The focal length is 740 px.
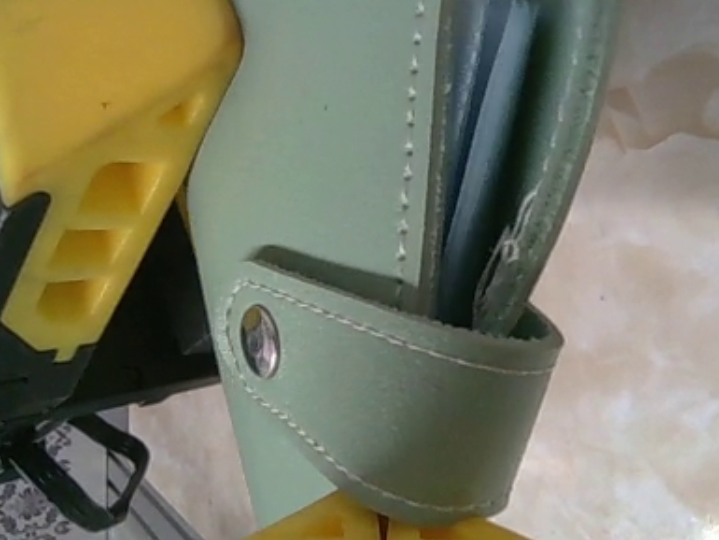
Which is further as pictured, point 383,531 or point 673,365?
point 673,365

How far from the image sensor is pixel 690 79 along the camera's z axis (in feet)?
0.68

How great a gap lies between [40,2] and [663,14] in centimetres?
18.0

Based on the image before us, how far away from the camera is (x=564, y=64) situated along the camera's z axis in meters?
0.08

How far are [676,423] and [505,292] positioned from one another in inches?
6.29

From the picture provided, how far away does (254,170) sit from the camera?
10.1 centimetres

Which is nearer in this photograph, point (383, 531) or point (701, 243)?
point (383, 531)

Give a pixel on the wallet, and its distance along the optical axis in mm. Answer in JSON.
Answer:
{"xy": [337, 114], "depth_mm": 89}

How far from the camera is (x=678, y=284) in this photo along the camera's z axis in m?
0.21

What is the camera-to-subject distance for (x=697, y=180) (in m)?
0.21

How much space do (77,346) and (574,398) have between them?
0.569 feet

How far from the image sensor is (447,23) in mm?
77

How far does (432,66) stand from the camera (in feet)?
0.25

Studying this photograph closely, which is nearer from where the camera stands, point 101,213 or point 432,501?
point 432,501

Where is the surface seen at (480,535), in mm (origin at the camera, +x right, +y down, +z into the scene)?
(13, 28, 78)

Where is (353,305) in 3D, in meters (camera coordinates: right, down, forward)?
(-0.001, 0.004, 0.083)

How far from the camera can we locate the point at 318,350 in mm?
88

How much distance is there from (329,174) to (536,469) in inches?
7.99
